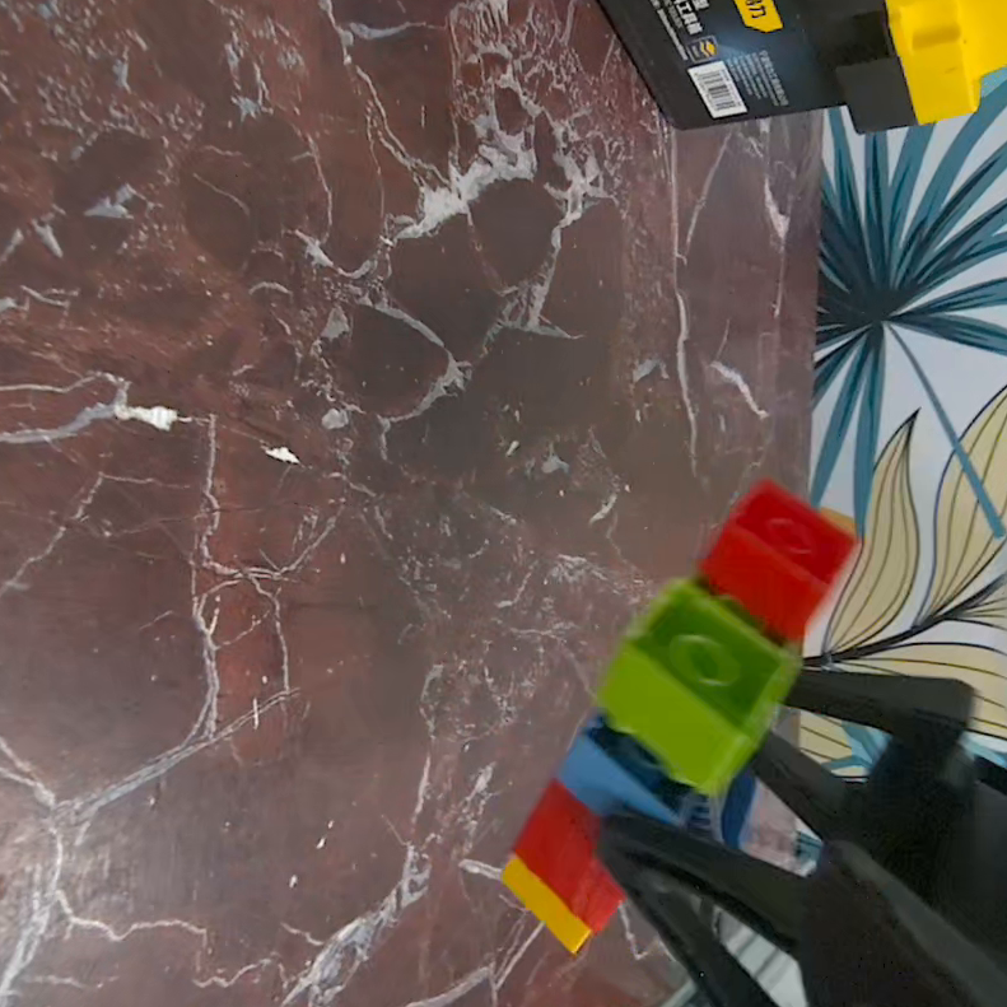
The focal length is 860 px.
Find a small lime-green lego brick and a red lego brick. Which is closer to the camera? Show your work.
Small lime-green lego brick: at (702, 674), depth ≈ 20.3 cm
Red lego brick: at (778, 556), depth ≈ 23.9 cm
Depths: 20.3 < 23.9
Closer: small lime-green lego brick
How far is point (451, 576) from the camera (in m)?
0.362
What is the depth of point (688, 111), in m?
0.505
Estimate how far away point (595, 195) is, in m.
0.458
